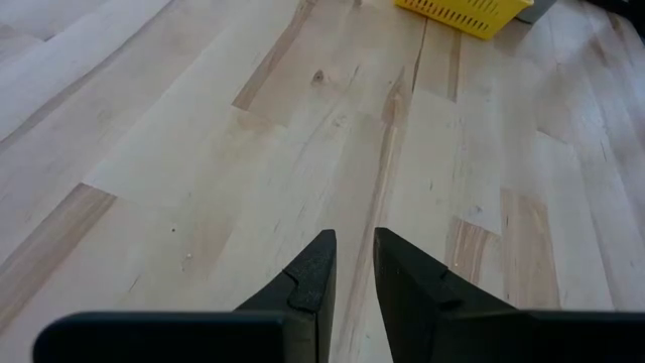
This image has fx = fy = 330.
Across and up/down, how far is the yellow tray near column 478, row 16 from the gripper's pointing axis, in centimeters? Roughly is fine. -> The sideways and vertical offset from the gripper's axis to the yellow tray near column 478, row 16 is 16 centimeters right and 11 centimeters up.
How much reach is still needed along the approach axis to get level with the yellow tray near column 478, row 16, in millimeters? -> The gripper's remaining advance to be level with the yellow tray near column 478, row 16 is 319 millimeters.
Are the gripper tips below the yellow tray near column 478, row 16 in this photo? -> Yes.
